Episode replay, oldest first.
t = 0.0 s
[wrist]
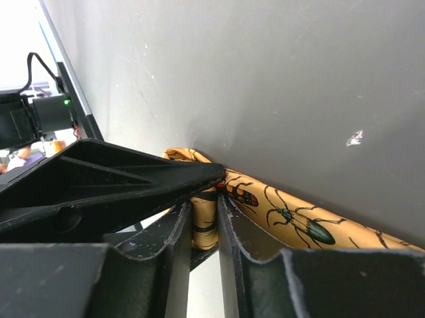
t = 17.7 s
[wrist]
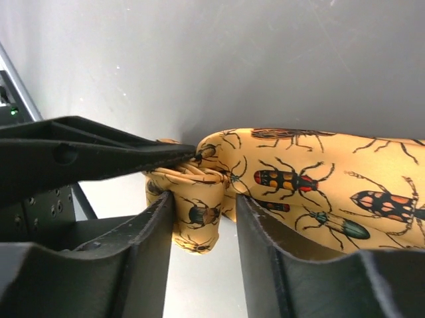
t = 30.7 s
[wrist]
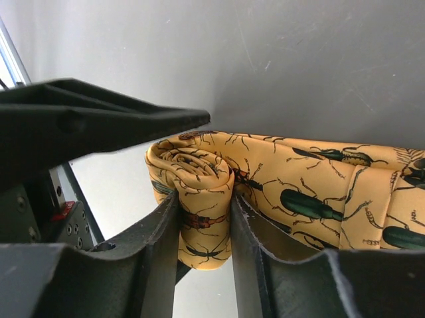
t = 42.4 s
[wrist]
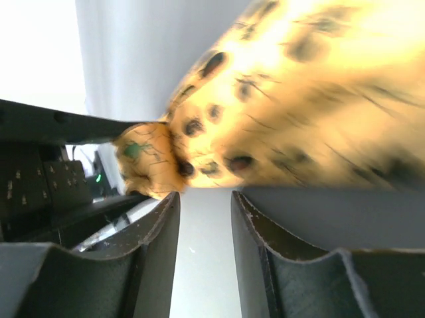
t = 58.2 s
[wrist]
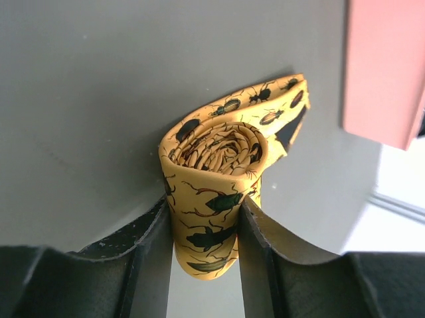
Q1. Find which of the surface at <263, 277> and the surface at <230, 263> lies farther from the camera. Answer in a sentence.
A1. For the surface at <263, 277> versus the surface at <230, 263>, the deeper object is the surface at <230, 263>.

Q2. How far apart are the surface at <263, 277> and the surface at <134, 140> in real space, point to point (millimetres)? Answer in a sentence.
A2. Measured in 3D, the distance from the surface at <263, 277> to the surface at <134, 140> is 93 mm.

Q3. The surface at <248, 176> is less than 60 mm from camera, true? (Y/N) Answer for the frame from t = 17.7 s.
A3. N

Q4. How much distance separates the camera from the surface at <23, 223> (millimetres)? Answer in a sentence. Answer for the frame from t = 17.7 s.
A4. The range from the camera to the surface at <23, 223> is 118 mm.

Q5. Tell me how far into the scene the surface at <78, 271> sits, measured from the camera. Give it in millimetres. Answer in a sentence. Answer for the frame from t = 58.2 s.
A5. The camera sees the surface at <78, 271> at a depth of 41 mm.

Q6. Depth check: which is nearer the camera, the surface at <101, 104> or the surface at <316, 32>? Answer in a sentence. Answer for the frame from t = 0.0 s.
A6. Of the surface at <101, 104> and the surface at <316, 32>, the one in front from the camera's view is the surface at <316, 32>.

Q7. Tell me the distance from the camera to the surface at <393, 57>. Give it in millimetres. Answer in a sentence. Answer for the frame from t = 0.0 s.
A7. The distance between the lens and the surface at <393, 57> is 64 mm.

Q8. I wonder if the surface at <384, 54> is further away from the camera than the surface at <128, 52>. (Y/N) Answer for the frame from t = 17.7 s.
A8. N

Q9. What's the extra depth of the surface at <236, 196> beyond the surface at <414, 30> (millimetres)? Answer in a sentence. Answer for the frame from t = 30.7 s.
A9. Relative to the camera, the surface at <236, 196> is deeper than the surface at <414, 30> by 53 mm.

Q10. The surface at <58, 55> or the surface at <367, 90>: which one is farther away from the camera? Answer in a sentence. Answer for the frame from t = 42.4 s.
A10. Comparing the surface at <367, 90> and the surface at <58, 55>, the more distant object is the surface at <58, 55>.

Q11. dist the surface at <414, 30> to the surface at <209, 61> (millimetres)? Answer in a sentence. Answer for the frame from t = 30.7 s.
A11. The Euclidean distance from the surface at <414, 30> to the surface at <209, 61> measures 93 mm.

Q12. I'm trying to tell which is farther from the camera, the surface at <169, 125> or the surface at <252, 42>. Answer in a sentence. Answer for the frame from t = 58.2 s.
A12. Between the surface at <169, 125> and the surface at <252, 42>, the object deeper in the scene is the surface at <252, 42>.

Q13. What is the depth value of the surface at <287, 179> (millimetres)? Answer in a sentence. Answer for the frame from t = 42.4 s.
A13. The picture puts the surface at <287, 179> at a depth of 113 mm.

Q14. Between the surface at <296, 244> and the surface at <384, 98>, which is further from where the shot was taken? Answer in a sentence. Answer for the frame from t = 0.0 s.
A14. Of the surface at <384, 98> and the surface at <296, 244>, the one farther from the camera is the surface at <296, 244>.

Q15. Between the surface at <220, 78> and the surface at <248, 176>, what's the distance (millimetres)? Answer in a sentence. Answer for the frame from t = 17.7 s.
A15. The real-world distance between the surface at <220, 78> and the surface at <248, 176> is approximately 53 mm.

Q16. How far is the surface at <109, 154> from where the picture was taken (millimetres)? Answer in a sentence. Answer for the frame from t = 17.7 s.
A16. The z-distance from the camera to the surface at <109, 154> is 115 mm.

